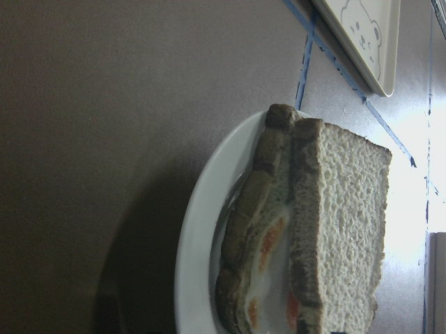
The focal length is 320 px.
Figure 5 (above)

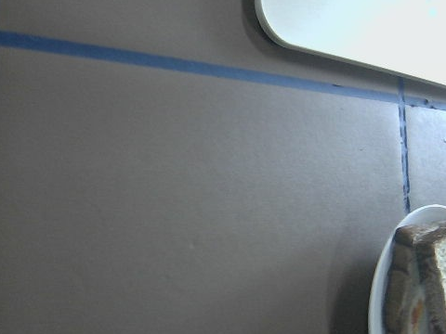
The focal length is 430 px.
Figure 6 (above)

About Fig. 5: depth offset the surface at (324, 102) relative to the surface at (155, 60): 135 millimetres.
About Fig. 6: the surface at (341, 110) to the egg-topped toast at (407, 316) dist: 192 millimetres.
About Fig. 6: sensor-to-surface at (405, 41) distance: 483 millimetres.
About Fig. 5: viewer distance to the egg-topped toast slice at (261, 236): 156 millimetres.
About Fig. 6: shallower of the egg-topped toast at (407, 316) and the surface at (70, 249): The surface at (70, 249).
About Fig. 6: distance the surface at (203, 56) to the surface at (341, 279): 230 millimetres.
